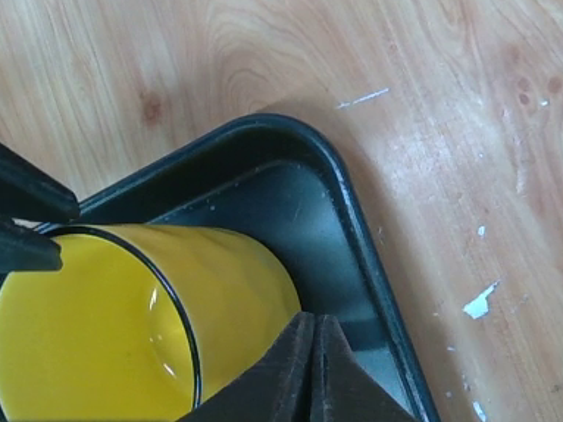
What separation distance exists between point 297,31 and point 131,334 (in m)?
0.145

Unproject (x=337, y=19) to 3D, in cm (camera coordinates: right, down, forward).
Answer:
(2.3, -7.8, 23.8)

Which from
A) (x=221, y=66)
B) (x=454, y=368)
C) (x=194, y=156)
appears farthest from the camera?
(x=221, y=66)

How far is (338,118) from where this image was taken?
0.780 ft

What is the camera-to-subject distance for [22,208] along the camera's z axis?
7.24 inches

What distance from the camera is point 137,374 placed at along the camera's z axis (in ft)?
0.798

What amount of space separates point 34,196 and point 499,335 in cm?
16.7

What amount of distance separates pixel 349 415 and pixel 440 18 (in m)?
0.181

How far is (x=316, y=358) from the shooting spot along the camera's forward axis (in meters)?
0.108

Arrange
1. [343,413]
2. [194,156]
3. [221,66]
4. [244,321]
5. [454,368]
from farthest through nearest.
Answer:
[221,66], [194,156], [454,368], [244,321], [343,413]

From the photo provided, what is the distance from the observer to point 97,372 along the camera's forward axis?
22.8 centimetres

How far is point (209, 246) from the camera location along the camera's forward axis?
209 mm

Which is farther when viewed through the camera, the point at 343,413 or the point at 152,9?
the point at 152,9

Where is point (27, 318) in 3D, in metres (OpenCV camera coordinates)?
(-0.089, 0.038, 0.207)

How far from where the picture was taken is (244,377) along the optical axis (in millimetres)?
99

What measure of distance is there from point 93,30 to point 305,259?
15.7 cm

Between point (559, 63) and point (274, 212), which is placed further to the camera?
point (274, 212)

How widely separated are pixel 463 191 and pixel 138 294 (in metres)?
0.140

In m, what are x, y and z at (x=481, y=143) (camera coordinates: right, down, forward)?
(0.076, -0.026, 0.212)

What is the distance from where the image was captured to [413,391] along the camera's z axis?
0.198m

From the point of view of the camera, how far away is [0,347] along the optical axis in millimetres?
201

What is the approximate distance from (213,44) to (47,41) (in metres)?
0.100
